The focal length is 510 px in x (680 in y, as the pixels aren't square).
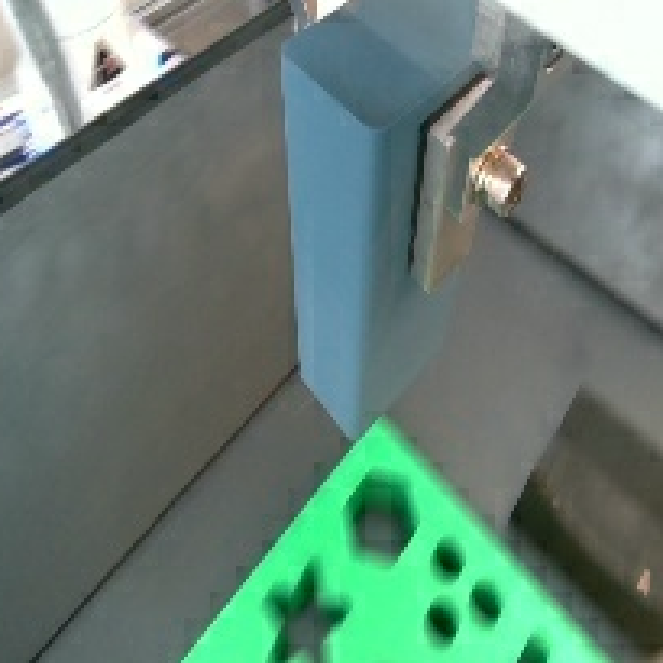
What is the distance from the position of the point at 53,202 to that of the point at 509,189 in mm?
361

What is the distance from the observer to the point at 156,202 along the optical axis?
41.4 centimetres

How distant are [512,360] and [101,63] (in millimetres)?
470

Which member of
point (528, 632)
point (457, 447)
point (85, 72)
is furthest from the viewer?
point (85, 72)

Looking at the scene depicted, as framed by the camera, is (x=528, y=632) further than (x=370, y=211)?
Yes

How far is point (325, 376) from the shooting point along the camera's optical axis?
18.7cm

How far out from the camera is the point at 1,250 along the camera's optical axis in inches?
14.29

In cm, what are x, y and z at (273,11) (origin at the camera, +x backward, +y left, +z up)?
(-47.1, 5.5, 22.6)

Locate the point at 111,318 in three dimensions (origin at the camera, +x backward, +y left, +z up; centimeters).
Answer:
(-39.8, 17.0, 0.8)

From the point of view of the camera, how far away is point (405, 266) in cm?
15.4

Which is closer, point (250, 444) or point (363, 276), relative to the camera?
point (363, 276)

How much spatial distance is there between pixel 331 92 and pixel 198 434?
354mm

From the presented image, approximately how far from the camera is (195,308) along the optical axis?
0.431 m

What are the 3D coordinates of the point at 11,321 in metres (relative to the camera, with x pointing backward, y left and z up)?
(-0.365, 0.225, 0.005)

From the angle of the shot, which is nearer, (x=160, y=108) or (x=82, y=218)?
(x=82, y=218)

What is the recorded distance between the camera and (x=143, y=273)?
1.345 feet

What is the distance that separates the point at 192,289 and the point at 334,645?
0.774 ft

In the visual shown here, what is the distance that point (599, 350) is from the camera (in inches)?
18.96

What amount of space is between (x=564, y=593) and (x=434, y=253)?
0.329 meters

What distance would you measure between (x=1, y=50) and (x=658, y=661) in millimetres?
961

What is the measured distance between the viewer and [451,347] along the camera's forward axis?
490mm

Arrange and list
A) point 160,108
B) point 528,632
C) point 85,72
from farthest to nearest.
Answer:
point 85,72 → point 160,108 → point 528,632

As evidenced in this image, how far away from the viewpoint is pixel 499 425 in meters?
0.451
